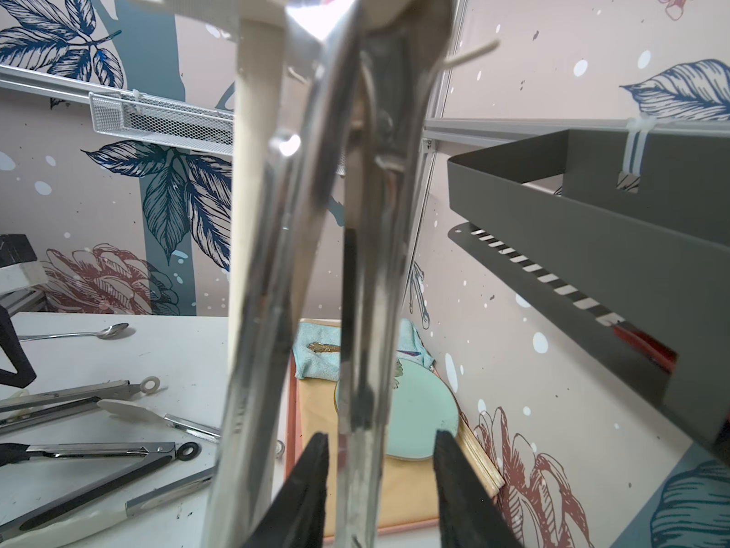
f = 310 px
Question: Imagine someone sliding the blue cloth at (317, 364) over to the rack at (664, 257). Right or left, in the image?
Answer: right

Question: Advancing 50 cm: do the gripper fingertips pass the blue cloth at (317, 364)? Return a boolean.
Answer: true

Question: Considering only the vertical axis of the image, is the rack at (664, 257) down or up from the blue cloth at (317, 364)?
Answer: up

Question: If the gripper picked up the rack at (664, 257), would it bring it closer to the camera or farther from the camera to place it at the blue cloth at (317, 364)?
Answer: farther

